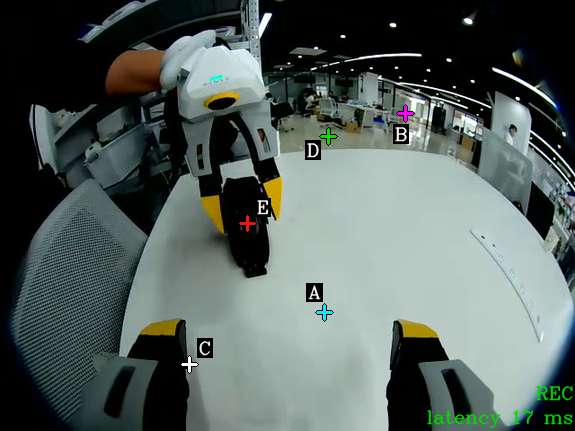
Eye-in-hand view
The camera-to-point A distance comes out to 0.17m.
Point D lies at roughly 3.21m from the camera.
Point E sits 0.19m from the camera.
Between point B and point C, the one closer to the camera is point C.
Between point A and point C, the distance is 0.14m.
